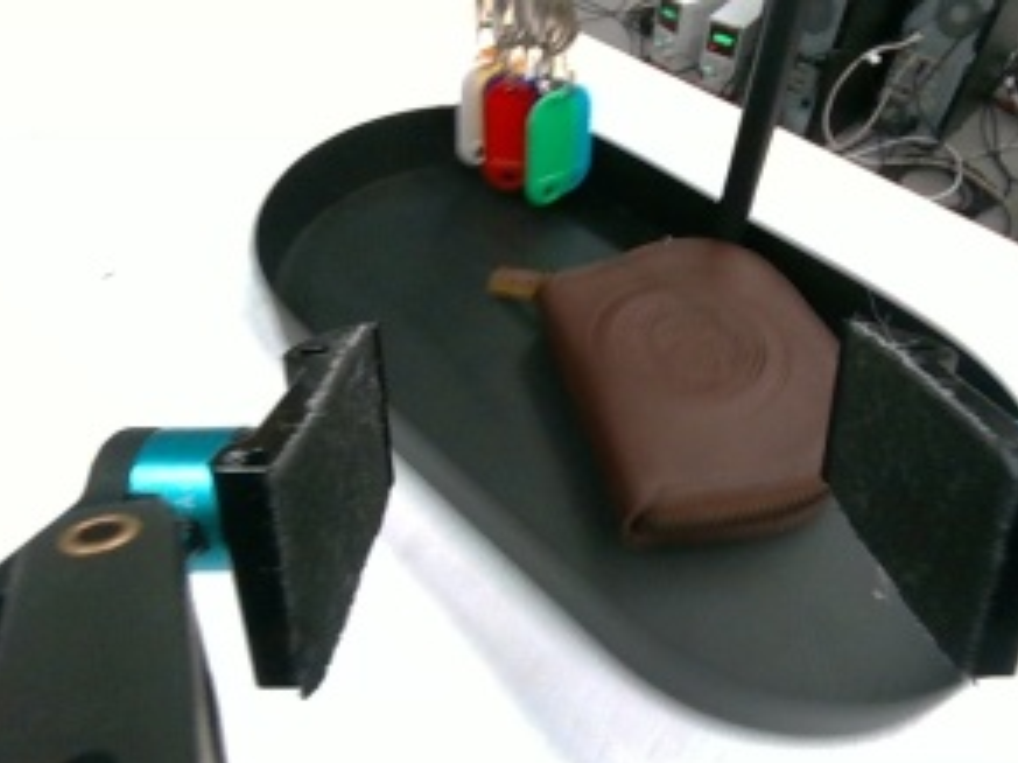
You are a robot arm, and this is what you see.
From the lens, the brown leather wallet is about twenty-three centimetres away.
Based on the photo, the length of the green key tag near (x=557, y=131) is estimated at four centimetres.
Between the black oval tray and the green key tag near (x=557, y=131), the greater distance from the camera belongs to the green key tag.
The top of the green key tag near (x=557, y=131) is six centimetres above the table.
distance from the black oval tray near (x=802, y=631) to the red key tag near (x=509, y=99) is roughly twenty-two centimetres
